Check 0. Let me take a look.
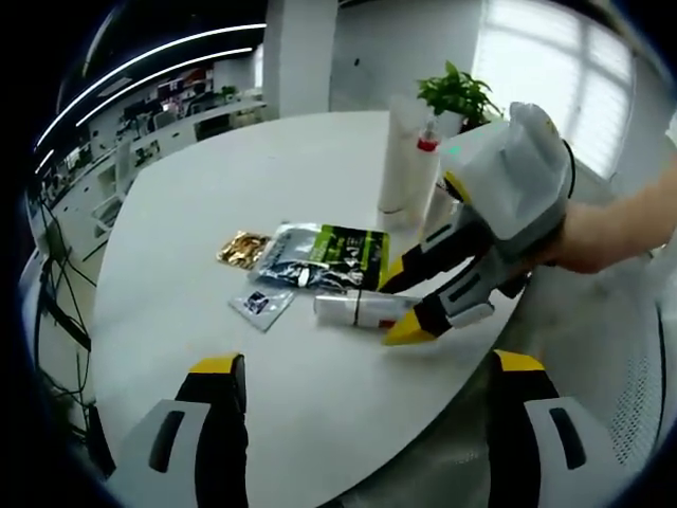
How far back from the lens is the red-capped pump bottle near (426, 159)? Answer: It's roughly 266 mm from the lens.
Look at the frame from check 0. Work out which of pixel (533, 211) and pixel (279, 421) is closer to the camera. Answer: Pixel (533, 211) is closest.
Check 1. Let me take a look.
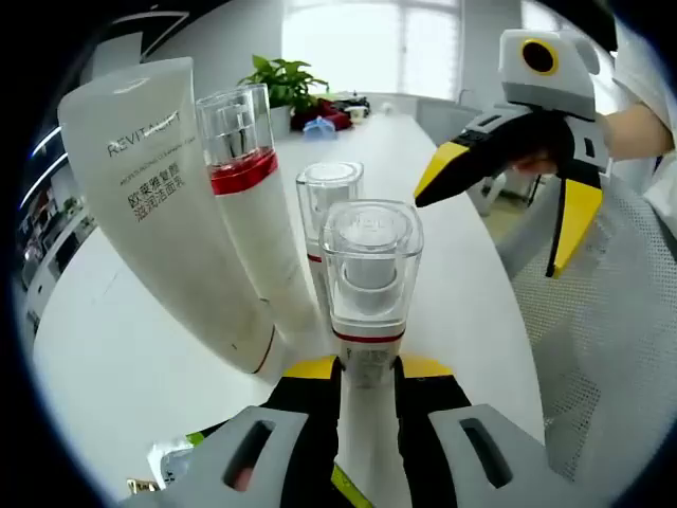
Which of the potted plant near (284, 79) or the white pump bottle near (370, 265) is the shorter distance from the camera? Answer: Going with the white pump bottle.
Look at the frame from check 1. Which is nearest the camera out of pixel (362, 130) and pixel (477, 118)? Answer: Pixel (477, 118) is closest.
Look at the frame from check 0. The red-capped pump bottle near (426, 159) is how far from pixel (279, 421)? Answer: roughly 333 mm
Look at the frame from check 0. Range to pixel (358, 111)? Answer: That's 1117 mm.
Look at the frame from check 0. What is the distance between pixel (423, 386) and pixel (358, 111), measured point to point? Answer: Looks like 1375 mm.
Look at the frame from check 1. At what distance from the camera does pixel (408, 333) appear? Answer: Approximately 166 mm.
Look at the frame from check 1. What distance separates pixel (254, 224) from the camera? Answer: Pixel (254, 224) sits about 98 mm away.
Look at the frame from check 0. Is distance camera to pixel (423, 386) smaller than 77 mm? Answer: No.
